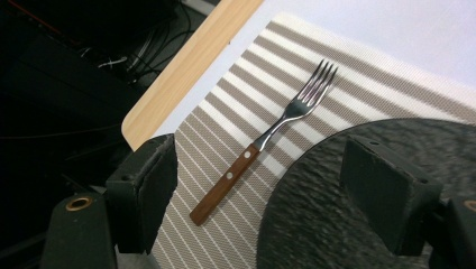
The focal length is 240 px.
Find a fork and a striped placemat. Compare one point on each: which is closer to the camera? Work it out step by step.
Fork: at (269, 137), depth ≈ 24.2 cm
Striped placemat: at (225, 105), depth ≈ 28.7 cm
Depths: 24.2 < 28.7
Closer to the camera: fork
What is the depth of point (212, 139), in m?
0.28
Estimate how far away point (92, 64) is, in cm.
102.0
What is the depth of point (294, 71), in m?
0.26
